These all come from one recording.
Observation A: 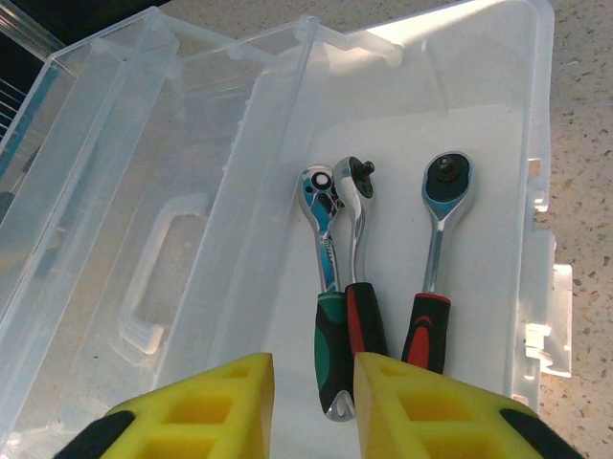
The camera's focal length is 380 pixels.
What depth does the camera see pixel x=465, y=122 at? 0.229 m.
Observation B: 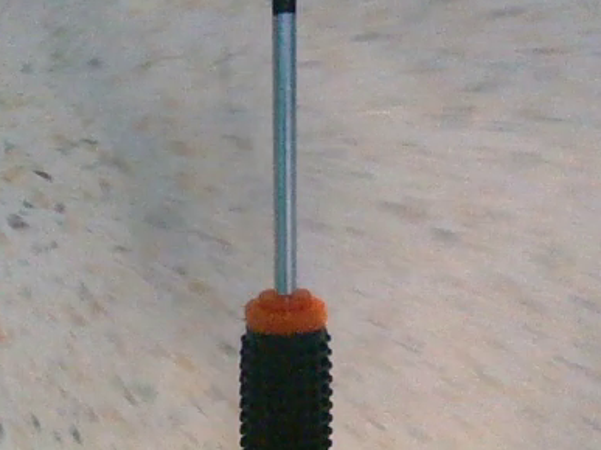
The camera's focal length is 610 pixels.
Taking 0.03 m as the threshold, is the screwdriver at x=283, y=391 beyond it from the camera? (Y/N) Y.
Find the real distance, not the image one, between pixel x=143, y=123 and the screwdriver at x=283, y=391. 0.071 m.
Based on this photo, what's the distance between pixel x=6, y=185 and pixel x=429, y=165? 0.092 m.
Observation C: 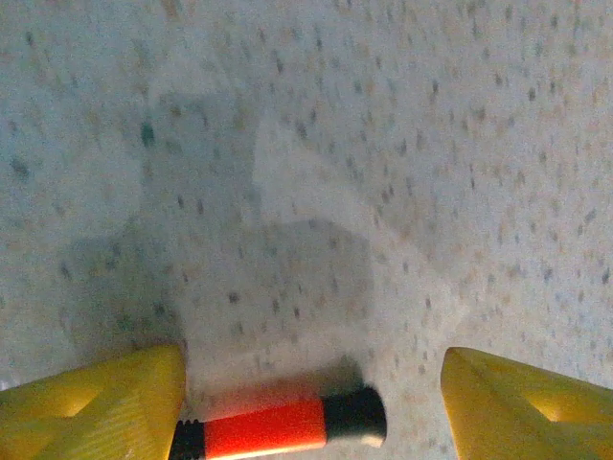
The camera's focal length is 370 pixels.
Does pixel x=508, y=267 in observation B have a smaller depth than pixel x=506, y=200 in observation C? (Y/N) N.
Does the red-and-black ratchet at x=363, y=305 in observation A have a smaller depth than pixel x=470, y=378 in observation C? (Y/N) N.
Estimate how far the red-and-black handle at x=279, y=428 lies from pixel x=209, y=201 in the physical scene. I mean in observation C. 0.061 m.
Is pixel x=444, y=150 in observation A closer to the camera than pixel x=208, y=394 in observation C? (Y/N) N.
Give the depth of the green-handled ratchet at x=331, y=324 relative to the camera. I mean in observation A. 0.201 m.
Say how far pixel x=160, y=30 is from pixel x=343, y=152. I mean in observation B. 0.046 m.
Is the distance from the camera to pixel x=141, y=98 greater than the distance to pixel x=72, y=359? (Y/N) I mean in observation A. N.
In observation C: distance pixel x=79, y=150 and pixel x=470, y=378 0.096 m.
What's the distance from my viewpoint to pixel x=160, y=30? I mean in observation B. 0.126 m.
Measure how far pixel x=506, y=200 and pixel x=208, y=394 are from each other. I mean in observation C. 0.103 m.
